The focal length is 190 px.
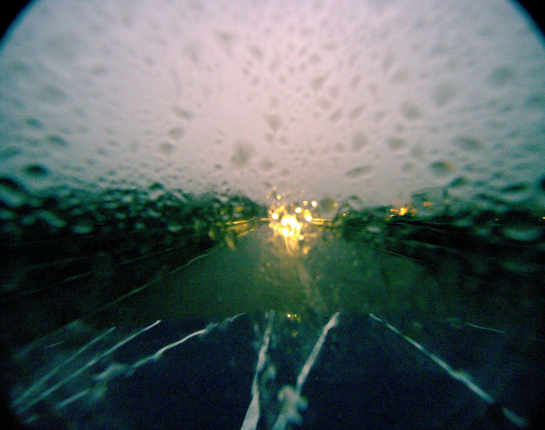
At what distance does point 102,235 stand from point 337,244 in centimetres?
9530

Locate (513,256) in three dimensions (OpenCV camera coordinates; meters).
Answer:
(5.38, 0.87, 4.29)

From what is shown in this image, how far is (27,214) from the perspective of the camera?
5547 cm

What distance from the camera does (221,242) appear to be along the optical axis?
41.3ft

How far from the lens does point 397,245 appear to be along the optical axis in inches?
362

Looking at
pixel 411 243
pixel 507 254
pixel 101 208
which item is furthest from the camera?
pixel 101 208

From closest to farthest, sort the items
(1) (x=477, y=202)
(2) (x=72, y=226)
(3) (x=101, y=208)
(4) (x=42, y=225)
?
1. (1) (x=477, y=202)
2. (4) (x=42, y=225)
3. (2) (x=72, y=226)
4. (3) (x=101, y=208)

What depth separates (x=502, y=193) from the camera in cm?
3637

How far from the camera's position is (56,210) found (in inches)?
2473

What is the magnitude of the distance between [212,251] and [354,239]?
340 inches

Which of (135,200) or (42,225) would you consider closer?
(42,225)

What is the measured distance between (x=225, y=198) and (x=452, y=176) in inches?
1523

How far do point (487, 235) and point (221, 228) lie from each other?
13.5 m

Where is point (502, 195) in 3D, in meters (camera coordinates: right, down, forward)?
(43.71, -4.03, 36.58)

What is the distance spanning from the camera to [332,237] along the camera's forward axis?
46.7 ft

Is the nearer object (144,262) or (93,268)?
(93,268)

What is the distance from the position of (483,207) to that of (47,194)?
104 meters

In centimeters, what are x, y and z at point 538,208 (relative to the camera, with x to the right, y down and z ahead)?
(9844, -309, 7123)

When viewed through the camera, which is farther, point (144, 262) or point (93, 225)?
point (93, 225)

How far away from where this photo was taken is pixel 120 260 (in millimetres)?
4676

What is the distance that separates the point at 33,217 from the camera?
56011 mm

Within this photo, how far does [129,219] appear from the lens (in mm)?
79475

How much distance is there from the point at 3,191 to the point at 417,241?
98.2 metres
